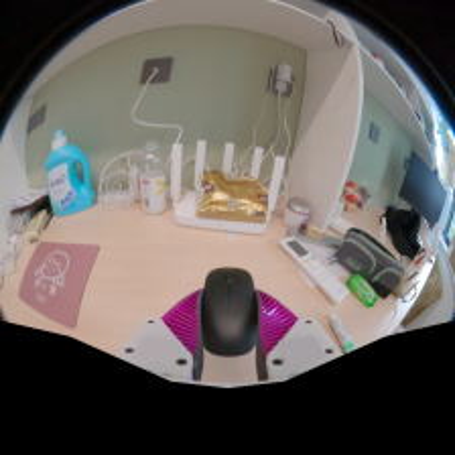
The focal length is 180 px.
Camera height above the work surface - 256 millimeters
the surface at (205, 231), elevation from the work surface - 0 millimeters
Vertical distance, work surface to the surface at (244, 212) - 61 millimeters
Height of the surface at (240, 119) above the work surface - 251 millimeters
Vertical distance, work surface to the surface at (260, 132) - 220 millimeters
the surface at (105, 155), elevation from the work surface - 141 millimeters
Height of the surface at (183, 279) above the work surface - 0 millimeters
